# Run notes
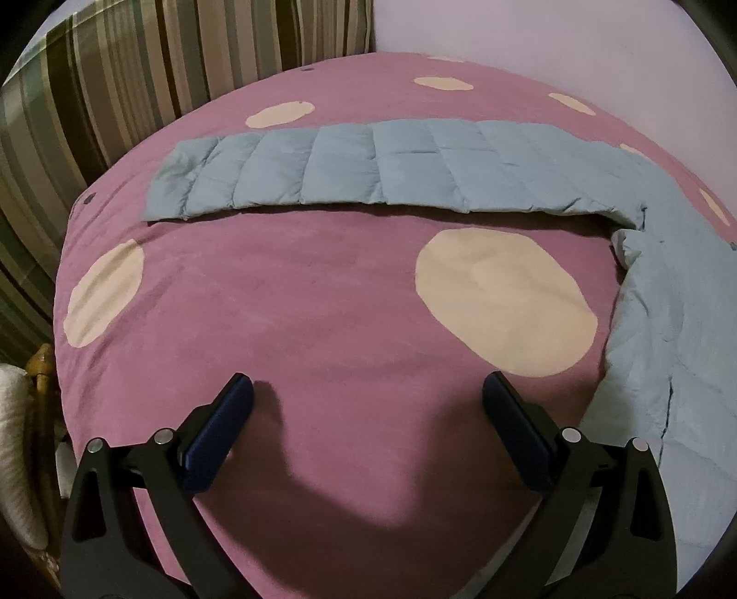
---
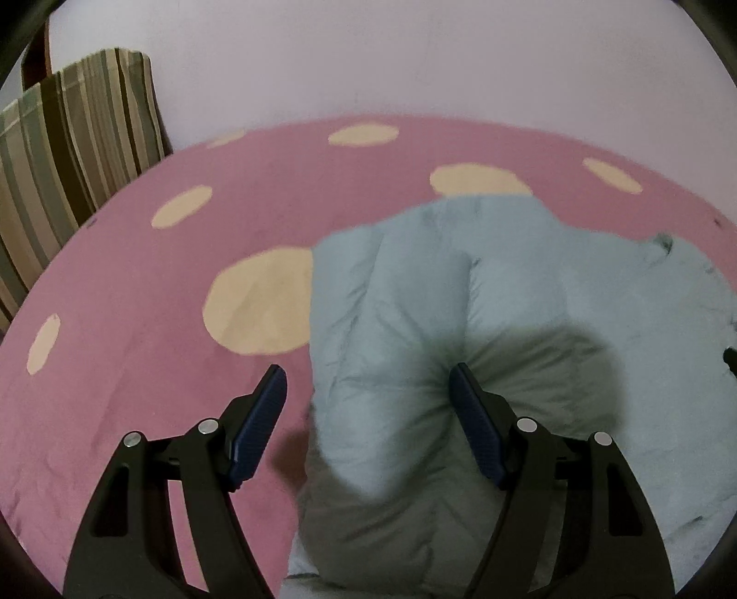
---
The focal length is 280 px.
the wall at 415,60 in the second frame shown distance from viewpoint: 0.378m
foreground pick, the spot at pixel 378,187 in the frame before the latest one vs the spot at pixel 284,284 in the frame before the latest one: the spot at pixel 284,284 in the frame before the latest one
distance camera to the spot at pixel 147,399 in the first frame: 0.109m
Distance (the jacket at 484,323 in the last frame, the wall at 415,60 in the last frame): 0.511m
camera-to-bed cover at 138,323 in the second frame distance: 0.184m
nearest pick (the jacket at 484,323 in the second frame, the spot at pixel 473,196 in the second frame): the jacket at 484,323 in the second frame
